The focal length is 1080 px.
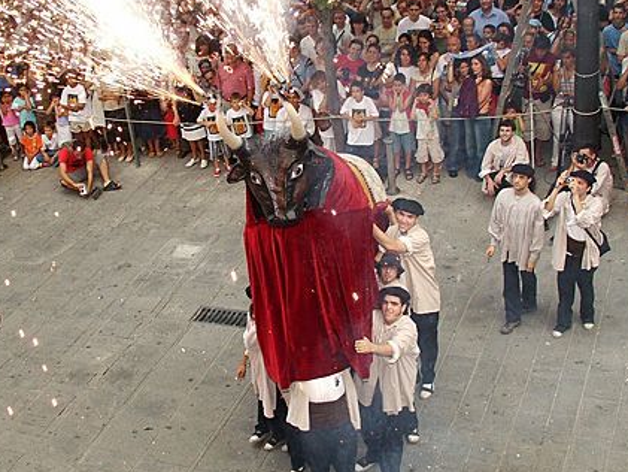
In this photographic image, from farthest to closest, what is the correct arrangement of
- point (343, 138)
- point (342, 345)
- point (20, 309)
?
point (343, 138) → point (20, 309) → point (342, 345)

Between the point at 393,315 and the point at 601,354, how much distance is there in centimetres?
259

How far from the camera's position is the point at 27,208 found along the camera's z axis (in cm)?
1314

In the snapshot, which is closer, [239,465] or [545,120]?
[239,465]

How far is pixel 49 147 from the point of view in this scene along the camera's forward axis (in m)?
14.2

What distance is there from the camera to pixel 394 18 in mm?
14745

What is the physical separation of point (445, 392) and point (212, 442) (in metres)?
1.95

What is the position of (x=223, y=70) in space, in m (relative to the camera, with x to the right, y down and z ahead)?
(-1.11, -2.02, 13.23)

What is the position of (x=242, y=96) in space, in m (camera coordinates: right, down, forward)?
(-0.87, -1.69, 13.11)

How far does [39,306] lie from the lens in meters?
10.8

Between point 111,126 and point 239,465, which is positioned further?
point 111,126

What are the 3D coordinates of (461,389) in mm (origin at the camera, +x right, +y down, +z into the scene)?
(1209, 1253, 8928)

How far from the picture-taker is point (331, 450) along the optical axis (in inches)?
289

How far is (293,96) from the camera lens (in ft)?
40.0

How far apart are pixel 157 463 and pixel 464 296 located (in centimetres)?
344

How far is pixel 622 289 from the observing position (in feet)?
33.1

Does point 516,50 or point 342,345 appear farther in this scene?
point 516,50

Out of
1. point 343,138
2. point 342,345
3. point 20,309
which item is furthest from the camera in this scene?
point 343,138

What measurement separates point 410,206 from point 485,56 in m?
5.17

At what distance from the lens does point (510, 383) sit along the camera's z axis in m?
8.96

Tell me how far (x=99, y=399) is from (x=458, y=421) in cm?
307

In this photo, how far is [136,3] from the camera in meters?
12.7

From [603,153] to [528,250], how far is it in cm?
383
